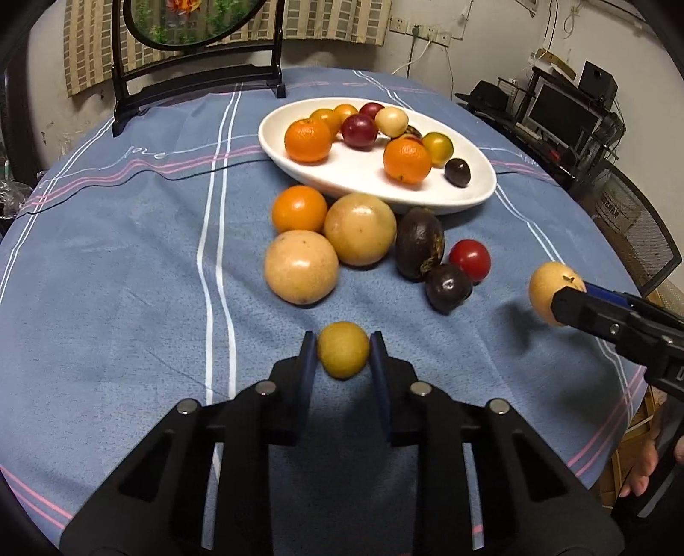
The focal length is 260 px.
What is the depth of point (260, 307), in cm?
14.3
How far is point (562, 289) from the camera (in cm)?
9.9
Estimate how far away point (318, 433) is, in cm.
10.6
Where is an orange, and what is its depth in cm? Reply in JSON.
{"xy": [300, 207], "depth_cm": 16.2}
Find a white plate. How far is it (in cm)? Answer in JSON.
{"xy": [350, 170], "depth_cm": 23.8}
